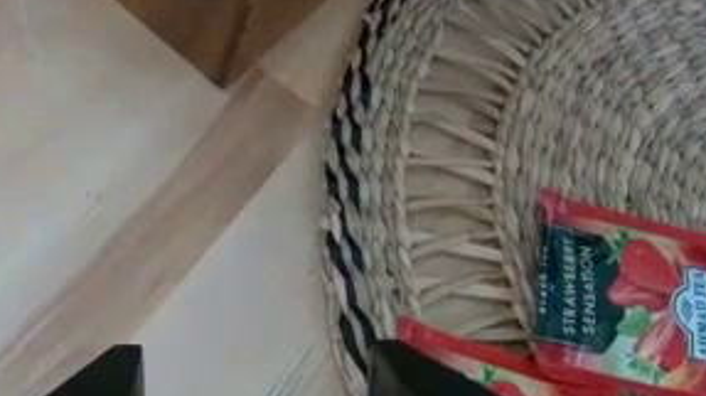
How far is the point at (168, 119) from me, looking through this camera in millimetres? Leave out the unit. 274
Is the point at (279, 389) out past 150 mm from the camera? Reply YES or NO. YES
How far away does the point at (134, 382) sit from the point where this was shot in millimetres? Leave out the unit. 90
How far does the camera sit from the point at (694, 298) in millimetres? Leave out the unit. 297
Estimate the distance between the camera and the point at (677, 387). In millimetres, please. Leave out the unit. 283
